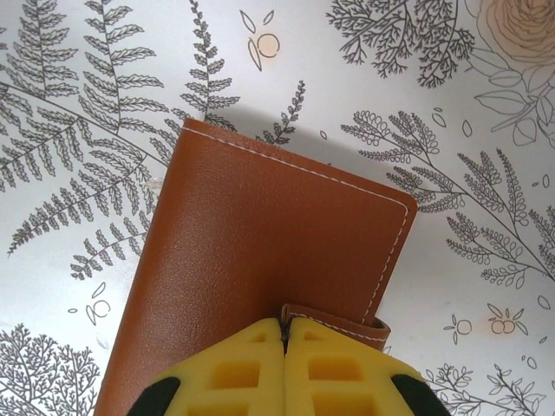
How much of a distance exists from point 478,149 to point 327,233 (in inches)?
2.48

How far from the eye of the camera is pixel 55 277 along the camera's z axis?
0.374ft

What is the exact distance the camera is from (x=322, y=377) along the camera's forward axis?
7.2 cm

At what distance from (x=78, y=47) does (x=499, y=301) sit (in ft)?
0.550

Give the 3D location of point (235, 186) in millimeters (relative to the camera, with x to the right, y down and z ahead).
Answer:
(-13, -6, 97)

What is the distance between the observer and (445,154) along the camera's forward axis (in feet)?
0.377

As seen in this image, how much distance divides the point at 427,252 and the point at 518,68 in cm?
6.9

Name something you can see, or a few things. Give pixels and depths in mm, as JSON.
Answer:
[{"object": "card holder", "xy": [260, 260], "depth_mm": 99}]

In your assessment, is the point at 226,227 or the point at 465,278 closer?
the point at 226,227

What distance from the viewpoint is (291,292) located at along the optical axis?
0.100 meters

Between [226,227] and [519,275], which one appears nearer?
[226,227]

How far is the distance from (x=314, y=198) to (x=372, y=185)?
0.68 inches

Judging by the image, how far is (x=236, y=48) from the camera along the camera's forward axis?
0.108 m

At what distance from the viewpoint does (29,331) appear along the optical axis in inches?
4.56

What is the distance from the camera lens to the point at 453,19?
0.110 metres

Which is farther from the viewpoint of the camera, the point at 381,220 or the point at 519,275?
the point at 519,275

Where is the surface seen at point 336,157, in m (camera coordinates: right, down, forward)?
(0.019, -0.017, 0.113)

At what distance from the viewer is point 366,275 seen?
101mm
